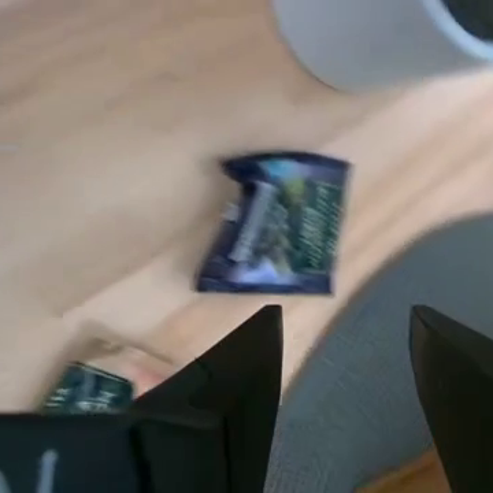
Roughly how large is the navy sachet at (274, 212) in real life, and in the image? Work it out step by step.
Real size ≈ 6.0 cm
Edge pixels: (263, 291), (284, 152)
Apparent size = √((284 - 263)² + (291 - 152)²) = 141 px
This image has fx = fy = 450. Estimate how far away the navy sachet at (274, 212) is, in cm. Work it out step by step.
Distance from the camera = focal length · real size / apparent size = 450 · 6.0 / 141 = 19.1 cm
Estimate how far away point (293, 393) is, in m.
0.211
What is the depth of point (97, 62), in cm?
14.9
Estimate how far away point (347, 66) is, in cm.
17.8
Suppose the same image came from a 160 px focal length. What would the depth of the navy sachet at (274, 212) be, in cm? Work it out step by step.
Distance from the camera = focal length · real size / apparent size = 160 · 6.0 / 141 = 6.8 cm
